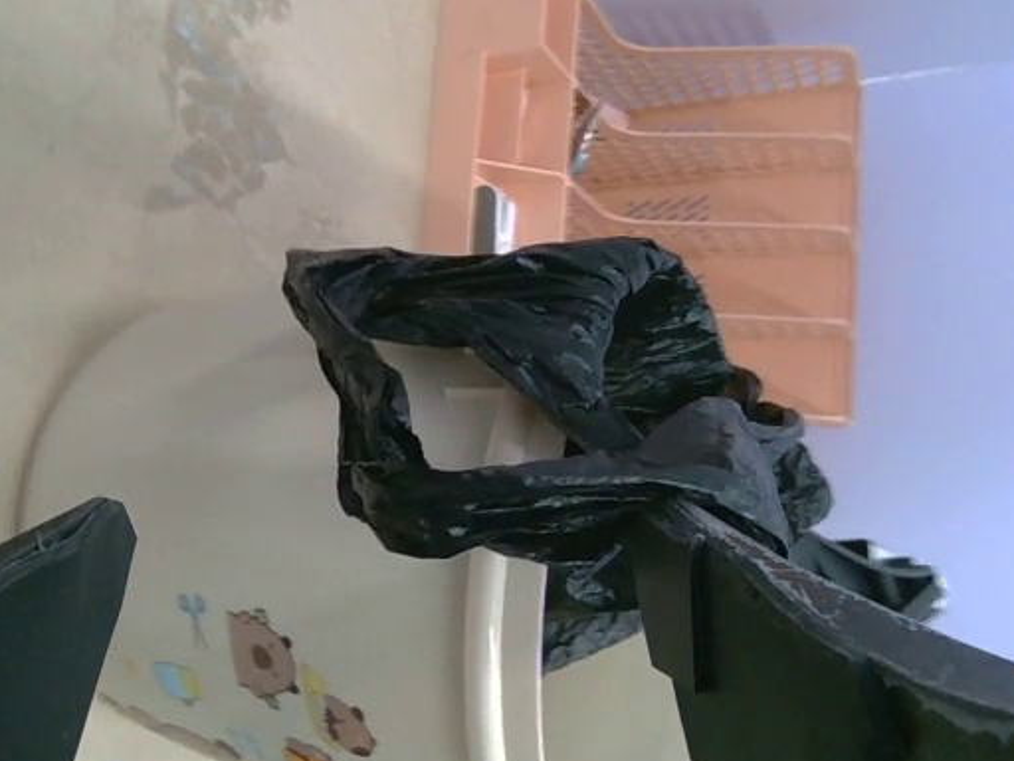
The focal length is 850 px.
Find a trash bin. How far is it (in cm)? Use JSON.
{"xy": [327, 658], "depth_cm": 25.5}
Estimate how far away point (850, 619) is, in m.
0.091
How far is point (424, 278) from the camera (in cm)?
25.9
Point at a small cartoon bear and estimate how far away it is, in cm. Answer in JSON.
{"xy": [264, 660], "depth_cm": 27.2}
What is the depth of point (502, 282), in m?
0.260
